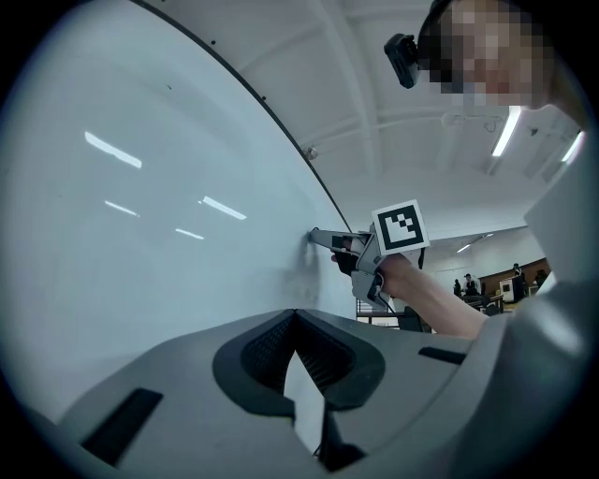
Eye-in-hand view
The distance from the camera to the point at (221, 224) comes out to 127 millimetres.
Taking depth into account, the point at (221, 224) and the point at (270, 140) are 191 millimetres apart.
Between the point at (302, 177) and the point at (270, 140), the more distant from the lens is the point at (302, 177).
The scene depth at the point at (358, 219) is 3271 millimetres.
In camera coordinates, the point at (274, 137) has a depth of 236 millimetres.
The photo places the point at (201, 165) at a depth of 113 millimetres.
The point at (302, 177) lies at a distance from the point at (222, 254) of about 263 millimetres.
